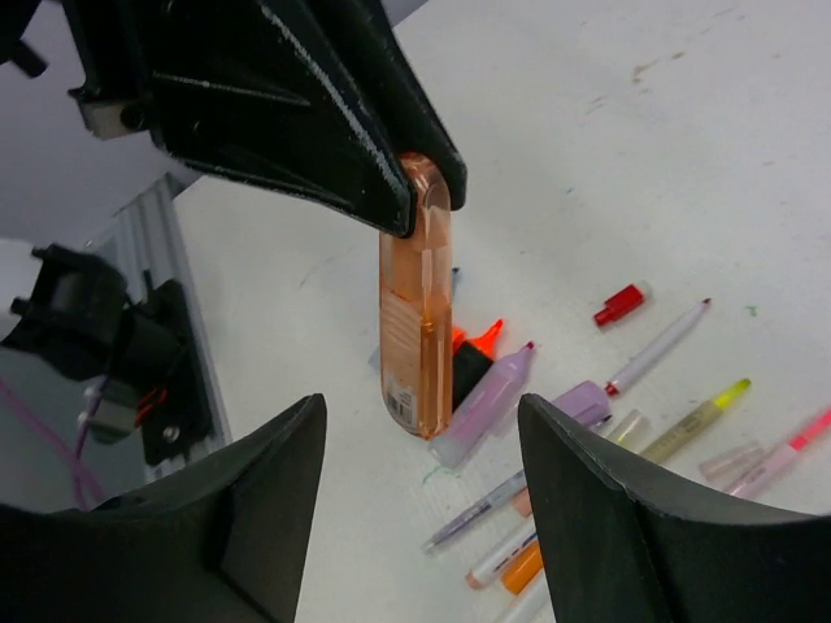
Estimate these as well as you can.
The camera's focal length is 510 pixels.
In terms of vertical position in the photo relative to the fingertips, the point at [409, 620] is further down.
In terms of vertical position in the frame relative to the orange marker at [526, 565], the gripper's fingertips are further up.
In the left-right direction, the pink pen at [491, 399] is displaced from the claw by 45 mm to the right.
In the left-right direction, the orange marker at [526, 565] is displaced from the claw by 60 mm to the right.
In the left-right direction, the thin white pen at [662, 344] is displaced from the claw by 152 mm to the right.
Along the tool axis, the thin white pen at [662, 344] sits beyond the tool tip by 113 mm.
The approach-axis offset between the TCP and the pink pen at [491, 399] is 97 mm.
